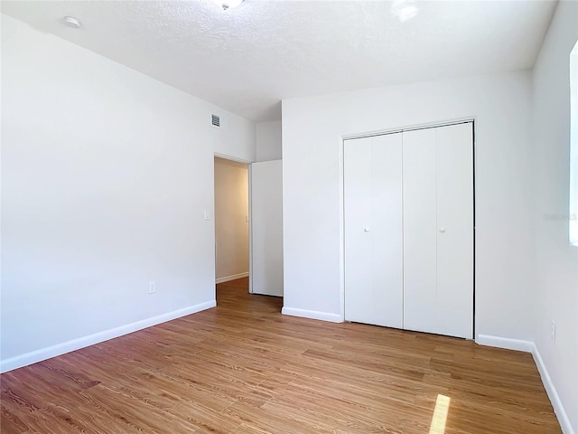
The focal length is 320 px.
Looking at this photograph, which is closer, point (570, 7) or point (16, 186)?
point (570, 7)

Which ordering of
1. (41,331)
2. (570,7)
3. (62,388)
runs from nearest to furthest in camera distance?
(570,7) → (62,388) → (41,331)

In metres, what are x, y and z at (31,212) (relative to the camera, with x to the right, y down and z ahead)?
(-1.94, -0.03, 2.41)

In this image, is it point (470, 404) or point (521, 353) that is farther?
point (521, 353)

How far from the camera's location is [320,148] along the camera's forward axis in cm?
361

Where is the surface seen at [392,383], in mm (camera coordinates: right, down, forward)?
(693, 1116, 2146)

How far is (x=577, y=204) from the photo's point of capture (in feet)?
5.37

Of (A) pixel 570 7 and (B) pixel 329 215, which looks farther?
(B) pixel 329 215

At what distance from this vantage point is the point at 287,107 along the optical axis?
3.80m

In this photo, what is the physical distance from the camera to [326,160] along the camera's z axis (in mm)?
3574

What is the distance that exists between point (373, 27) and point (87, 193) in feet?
8.71

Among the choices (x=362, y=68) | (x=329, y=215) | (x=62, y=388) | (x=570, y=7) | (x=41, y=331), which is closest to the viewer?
(x=570, y=7)

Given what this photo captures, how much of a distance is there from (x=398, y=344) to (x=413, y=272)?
2.35 ft

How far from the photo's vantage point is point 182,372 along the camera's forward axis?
232 cm

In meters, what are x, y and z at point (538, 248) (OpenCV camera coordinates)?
(1.96, 0.24, 2.51)

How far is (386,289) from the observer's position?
131 inches

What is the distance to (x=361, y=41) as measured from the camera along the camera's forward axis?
2.49m

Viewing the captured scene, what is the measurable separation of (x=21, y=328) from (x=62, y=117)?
1660mm

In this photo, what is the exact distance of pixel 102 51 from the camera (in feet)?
9.09

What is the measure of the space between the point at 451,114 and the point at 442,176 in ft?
1.92

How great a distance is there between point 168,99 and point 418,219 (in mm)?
2927

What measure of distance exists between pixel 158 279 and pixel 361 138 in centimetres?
265

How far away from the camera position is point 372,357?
2574 millimetres
